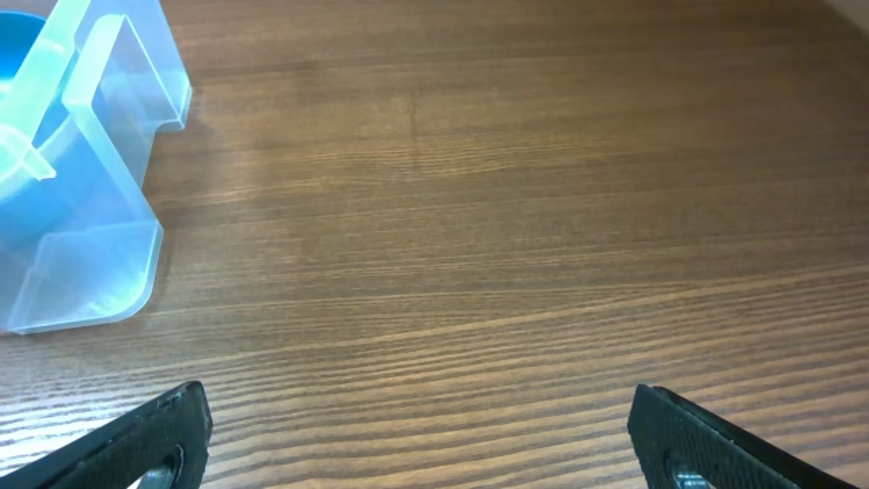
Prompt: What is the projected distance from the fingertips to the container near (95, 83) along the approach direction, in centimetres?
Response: 17 cm

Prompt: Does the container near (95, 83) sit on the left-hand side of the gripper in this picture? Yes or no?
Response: yes

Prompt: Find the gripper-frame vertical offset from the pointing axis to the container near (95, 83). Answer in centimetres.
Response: 5 cm up

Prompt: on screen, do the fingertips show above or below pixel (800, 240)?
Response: below

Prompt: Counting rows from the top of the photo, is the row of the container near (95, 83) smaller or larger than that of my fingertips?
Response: smaller

